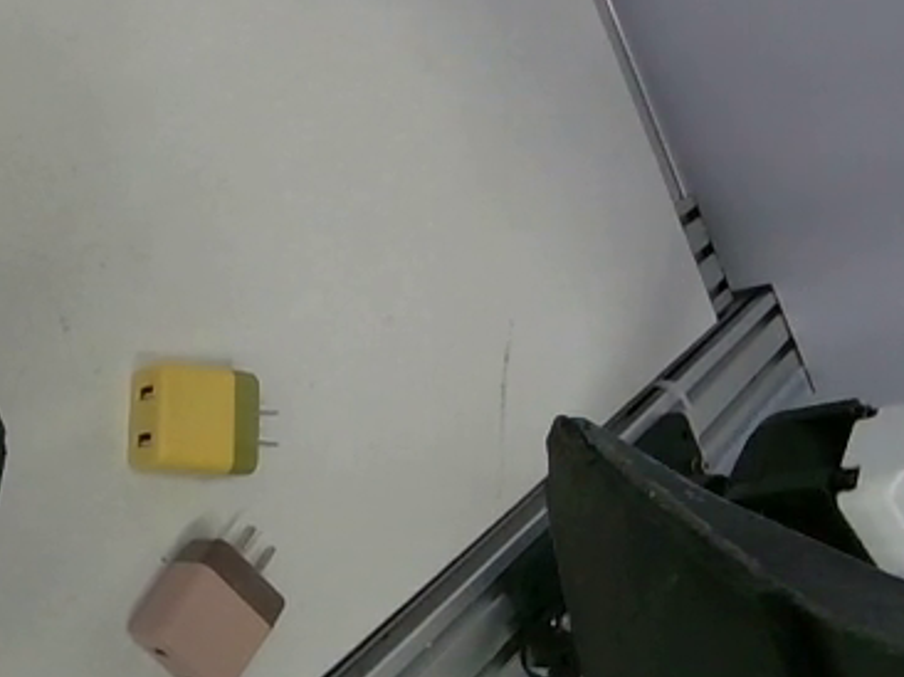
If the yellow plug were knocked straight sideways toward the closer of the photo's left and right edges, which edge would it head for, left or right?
left

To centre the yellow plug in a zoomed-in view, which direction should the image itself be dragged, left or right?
right

